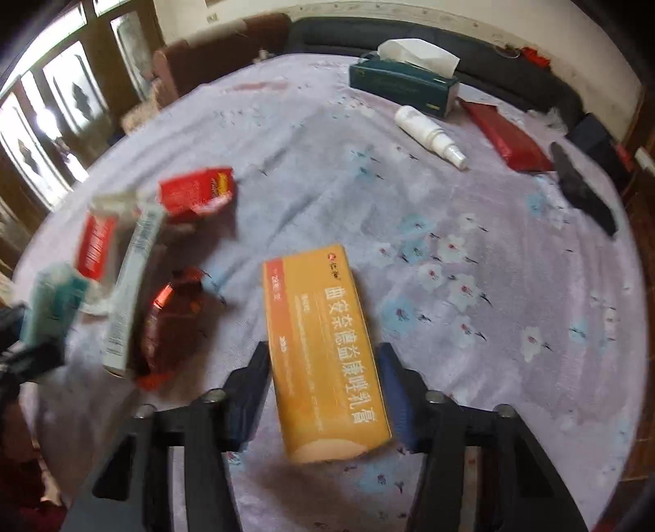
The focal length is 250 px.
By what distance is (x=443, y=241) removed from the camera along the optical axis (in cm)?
16.1

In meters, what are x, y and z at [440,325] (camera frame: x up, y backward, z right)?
(-0.025, -0.135, 0.069)

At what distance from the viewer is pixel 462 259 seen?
15.4cm

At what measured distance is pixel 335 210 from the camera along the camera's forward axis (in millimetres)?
180

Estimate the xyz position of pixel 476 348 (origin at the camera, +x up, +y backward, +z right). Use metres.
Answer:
(-0.039, -0.126, 0.091)

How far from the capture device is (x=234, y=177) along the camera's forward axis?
208 millimetres

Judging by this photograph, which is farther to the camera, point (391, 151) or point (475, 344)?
point (391, 151)

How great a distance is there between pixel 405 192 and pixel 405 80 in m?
0.19

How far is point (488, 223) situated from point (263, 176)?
7.72 inches

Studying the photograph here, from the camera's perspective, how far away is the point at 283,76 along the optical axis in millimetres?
352

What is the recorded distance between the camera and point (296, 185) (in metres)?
0.20

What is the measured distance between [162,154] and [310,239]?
0.861ft

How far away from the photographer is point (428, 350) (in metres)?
0.13

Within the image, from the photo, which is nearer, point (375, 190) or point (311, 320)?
point (311, 320)

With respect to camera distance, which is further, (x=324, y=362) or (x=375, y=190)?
(x=375, y=190)

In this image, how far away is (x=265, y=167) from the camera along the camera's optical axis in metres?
0.21

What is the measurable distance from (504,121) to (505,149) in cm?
9.5

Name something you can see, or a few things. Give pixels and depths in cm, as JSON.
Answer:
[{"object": "counter", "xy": [471, 327], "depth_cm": 13.2}, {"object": "orange box", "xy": [324, 352], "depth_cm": 10.9}]
